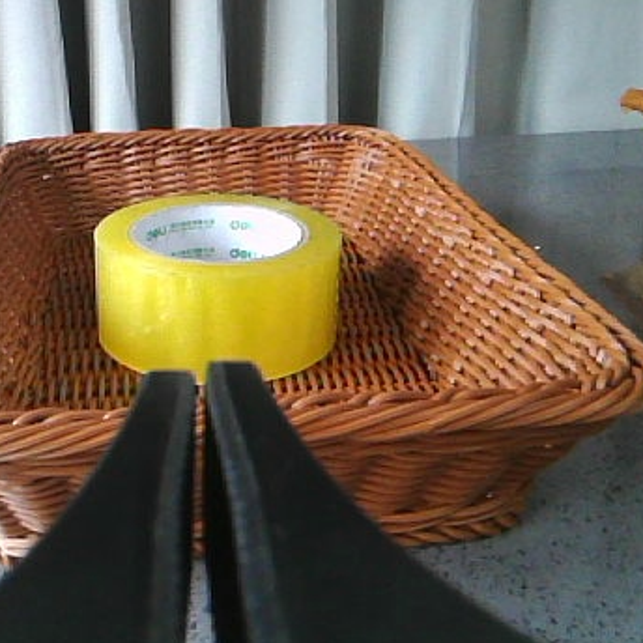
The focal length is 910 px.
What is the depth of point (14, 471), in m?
0.256
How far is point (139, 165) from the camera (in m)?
0.556
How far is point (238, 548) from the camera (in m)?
0.079
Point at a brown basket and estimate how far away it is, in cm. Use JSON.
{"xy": [471, 365], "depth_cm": 37.4}
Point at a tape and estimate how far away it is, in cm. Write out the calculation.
Position in the image: (206, 277)
Edges: (98, 285), (337, 285)
Apparent span = 337 - 98 = 239 px
Physical span: about 10.2 cm
Distance from the camera = focal length * physical span / apparent span = 910 * 10.2 / 239 = 38.8 cm
